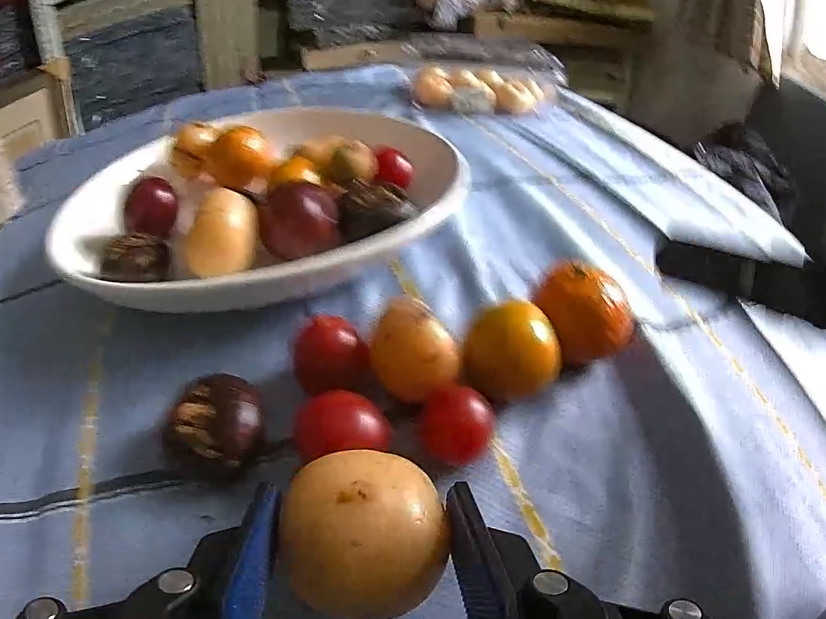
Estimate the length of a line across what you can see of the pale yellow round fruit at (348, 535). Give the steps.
Actual span ≈ 4.0 cm
Edges: (278, 535), (449, 535)
Apparent span = 449 - 278 = 171 px
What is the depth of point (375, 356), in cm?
16.1
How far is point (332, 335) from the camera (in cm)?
16.6
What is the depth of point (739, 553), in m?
0.121
